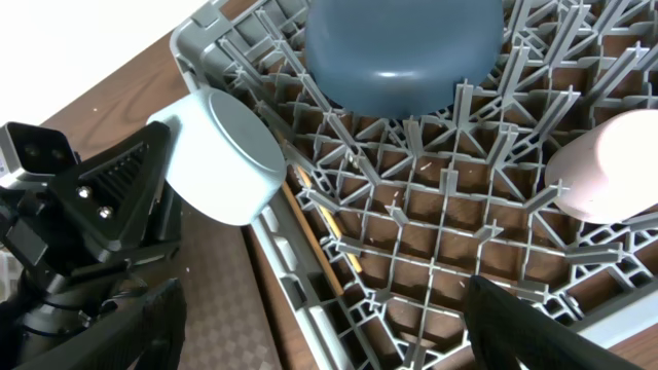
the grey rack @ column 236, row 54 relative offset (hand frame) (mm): left: 108 / up: 46 / forward: 351
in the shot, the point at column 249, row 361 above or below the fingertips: below
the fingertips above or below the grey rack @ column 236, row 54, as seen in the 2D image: below
